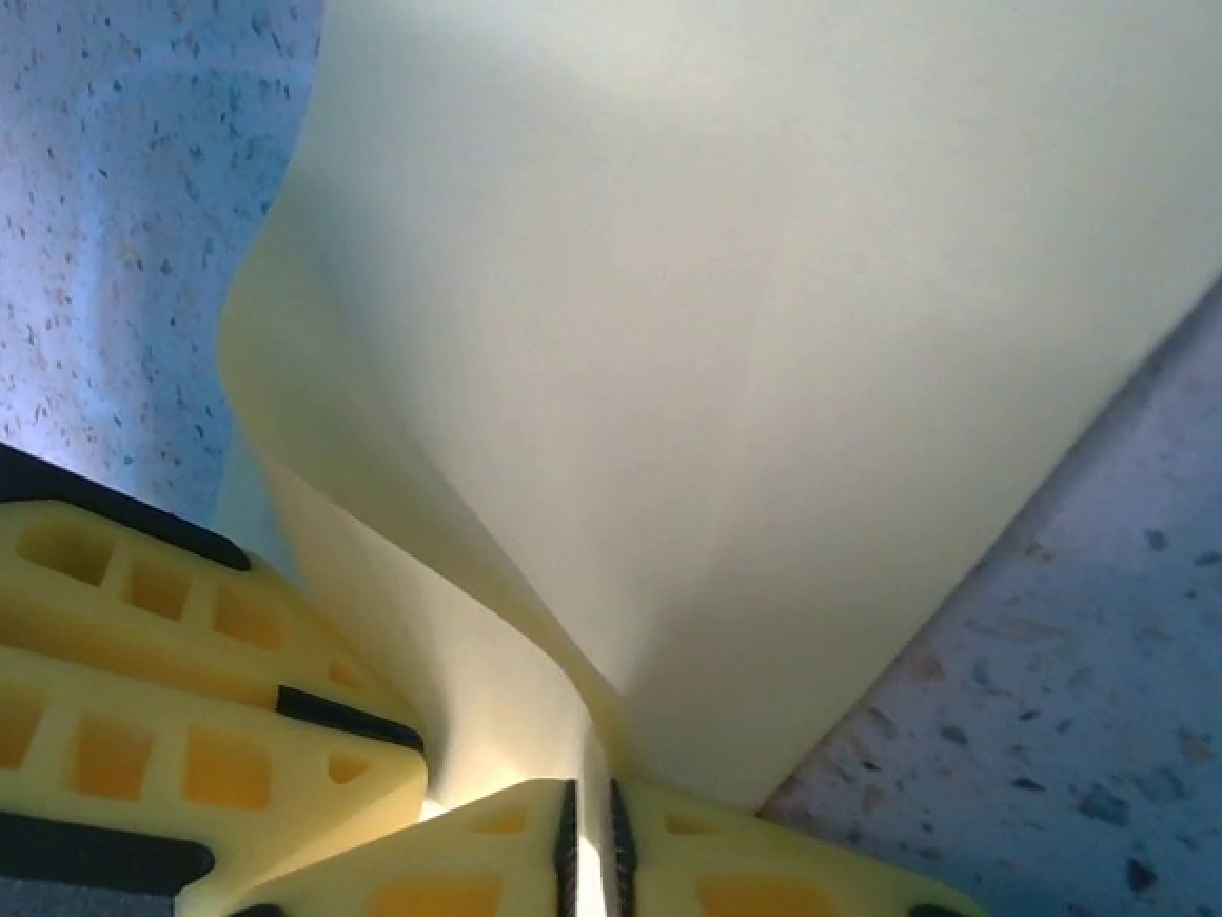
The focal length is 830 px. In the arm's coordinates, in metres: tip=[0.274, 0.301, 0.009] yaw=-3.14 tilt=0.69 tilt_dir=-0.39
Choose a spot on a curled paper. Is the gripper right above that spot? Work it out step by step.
Curled paper: at (791, 317)
Spot straight below the gripper: (600, 816)
Gap right in the image: about 0.020 m
Gap up in the image: about 0.055 m
Image right, in the arm's axes = (cos(yaw), sin(yaw)) = (cos(-3.14), sin(-3.14)) = (-1.000, -0.002)
Image up, in the arm's axes = (-sin(yaw), cos(yaw)) = (0.002, -1.000)
Move = gap right * image right + gap up * image up = 0.020 * (-1.000, -0.002) + 0.055 * (0.002, -1.000) = (-0.020, -0.055) m
Target = tip + move = (0.274, 0.301) + (-0.020, -0.055) = (0.254, 0.246) m
Distance to move = sqrt((-0.020)^2 + (-0.055)^2) = 0.059 m
Lined up (within 0.02 m)? 0.059 >= 0.02, so no
